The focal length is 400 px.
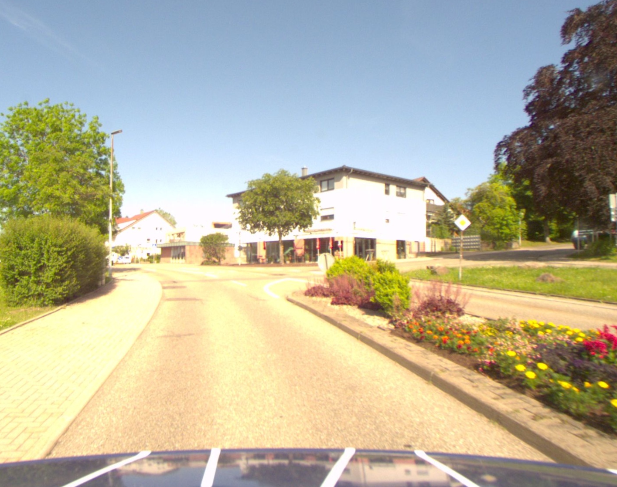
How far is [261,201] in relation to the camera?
112 ft

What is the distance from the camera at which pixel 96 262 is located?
444 inches

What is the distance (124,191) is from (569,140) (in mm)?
27405

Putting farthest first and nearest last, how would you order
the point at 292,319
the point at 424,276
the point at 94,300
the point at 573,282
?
1. the point at 424,276
2. the point at 573,282
3. the point at 94,300
4. the point at 292,319

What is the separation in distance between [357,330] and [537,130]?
27.9 metres

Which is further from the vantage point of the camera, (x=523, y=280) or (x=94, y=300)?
(x=523, y=280)

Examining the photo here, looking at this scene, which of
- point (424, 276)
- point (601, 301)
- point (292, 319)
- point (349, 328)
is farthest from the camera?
point (424, 276)

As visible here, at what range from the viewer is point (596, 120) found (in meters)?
25.9

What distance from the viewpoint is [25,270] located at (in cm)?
764

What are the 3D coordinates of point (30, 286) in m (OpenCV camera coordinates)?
(-6.31, 0.99, 7.79)

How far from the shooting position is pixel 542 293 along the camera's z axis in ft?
43.4

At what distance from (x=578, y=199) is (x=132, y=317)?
25648 millimetres

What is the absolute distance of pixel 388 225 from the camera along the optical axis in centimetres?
4376

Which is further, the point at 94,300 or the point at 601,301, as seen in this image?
the point at 601,301

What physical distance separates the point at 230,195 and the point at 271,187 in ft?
69.7

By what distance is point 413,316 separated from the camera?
352 inches

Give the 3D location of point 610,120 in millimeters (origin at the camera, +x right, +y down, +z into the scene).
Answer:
(15962, -6777, 26754)

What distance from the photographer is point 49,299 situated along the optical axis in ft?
26.2

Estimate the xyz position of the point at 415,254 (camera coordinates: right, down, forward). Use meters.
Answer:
(10.41, 1.19, 45.78)

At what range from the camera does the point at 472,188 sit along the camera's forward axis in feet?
179

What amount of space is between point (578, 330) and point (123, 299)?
10.9 meters

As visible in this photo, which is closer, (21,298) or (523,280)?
(21,298)

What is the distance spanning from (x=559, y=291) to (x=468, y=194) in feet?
146
